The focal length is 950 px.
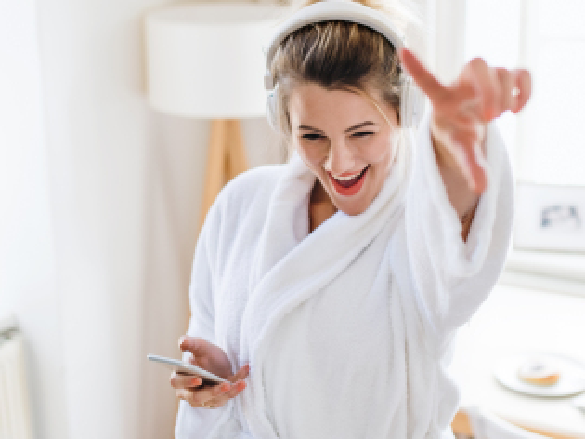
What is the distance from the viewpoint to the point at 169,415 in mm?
2859

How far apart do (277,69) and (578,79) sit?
182 cm

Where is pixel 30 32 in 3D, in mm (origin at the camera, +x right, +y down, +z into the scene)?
(-590, -422, 2166)

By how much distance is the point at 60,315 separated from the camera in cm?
237

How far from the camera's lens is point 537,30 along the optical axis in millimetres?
2799

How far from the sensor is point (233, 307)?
139 centimetres

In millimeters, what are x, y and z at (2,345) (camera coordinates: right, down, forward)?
(-697, 301, 2359)

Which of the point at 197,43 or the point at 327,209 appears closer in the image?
the point at 327,209

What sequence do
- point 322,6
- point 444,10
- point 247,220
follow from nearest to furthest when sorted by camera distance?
point 322,6, point 247,220, point 444,10

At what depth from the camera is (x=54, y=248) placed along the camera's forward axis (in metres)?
2.31

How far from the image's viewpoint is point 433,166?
34.9 inches

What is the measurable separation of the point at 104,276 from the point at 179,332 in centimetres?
44

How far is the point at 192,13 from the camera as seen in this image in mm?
2482

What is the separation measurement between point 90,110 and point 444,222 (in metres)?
1.62

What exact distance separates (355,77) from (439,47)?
1497 mm

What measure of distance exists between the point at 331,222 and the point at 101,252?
1.30 meters

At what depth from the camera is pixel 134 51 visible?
249 centimetres

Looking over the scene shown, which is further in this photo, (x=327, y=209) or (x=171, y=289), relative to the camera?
(x=171, y=289)

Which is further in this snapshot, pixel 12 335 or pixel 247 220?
pixel 12 335

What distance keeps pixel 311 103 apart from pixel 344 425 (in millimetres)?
432

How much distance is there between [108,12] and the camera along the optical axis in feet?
7.79

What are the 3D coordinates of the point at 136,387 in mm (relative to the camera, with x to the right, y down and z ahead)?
(-431, 465, 2702)

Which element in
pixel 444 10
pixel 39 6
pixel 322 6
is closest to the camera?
pixel 322 6
